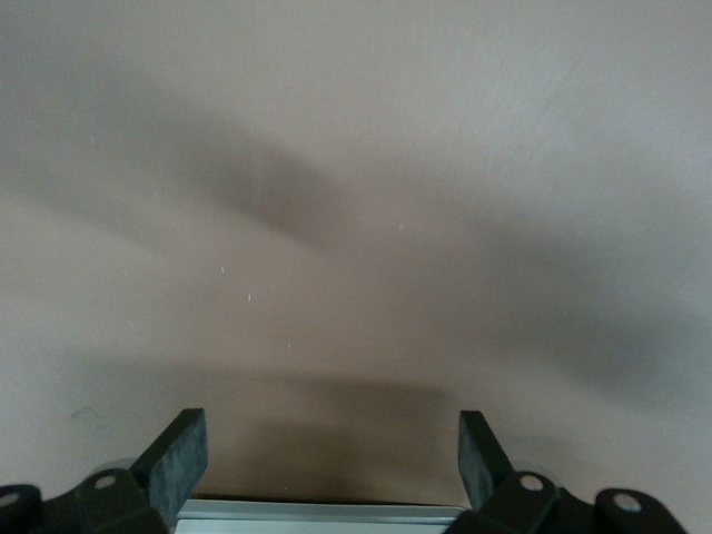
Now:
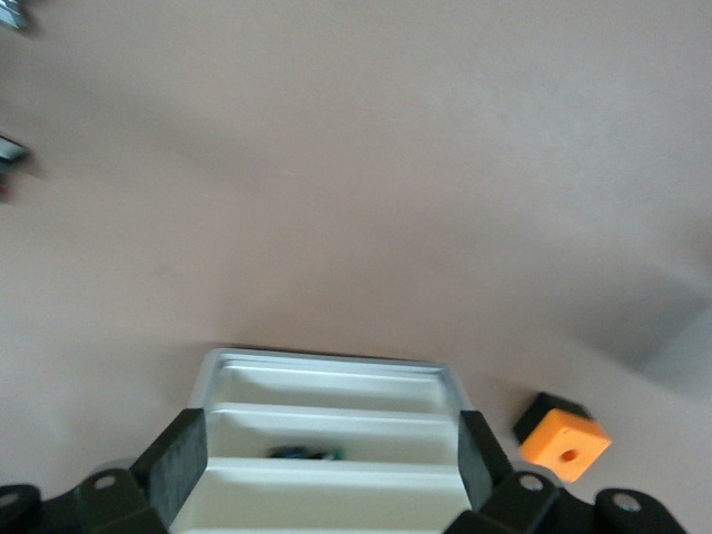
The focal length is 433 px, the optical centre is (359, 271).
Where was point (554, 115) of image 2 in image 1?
[650, 217]
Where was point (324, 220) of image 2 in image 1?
[306, 354]
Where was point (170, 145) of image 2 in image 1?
[75, 262]
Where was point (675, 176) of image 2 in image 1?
out of view
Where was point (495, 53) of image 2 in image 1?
[569, 132]
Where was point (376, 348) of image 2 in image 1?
[379, 493]
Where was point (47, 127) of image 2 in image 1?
out of view
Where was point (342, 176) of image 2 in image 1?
[331, 300]
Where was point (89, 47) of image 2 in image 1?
out of view
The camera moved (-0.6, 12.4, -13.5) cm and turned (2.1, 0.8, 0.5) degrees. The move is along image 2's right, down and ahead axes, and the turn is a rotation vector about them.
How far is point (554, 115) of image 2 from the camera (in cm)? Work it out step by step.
In image 1: (650, 217)
Lens distortion: small
Without the rotation = (650, 217) rotated by (-2.1, -0.8, -0.5) degrees = (640, 231)
Shift in y = 231 - 115 = 116 px
Pixels from centre = 231 - 271 = -40 px
Depth = (focal length × move down - pixels from centre × move ahead) / shift = (433 × 12.4 - (-40) × (-13.5)) / 116 = (5369.2 - 540) / 116 = 4829.2 / 116 = 41.6 cm
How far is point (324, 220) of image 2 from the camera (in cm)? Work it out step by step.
In image 1: (306, 354)
Lens distortion: small
Without the rotation = (306, 354) rotated by (-2.1, -0.8, -0.5) degrees = (300, 371)
Shift in y = 371 - 220 = 151 px
Pixels from centre = 371 - 271 = 100 px
Depth = (focal length × move down - pixels from centre × move ahead) / shift = (433 × 12.4 - 100 × (-13.5)) / 151 = (5369.2 - (-1350)) / 151 = 6719.2 / 151 = 44.5 cm
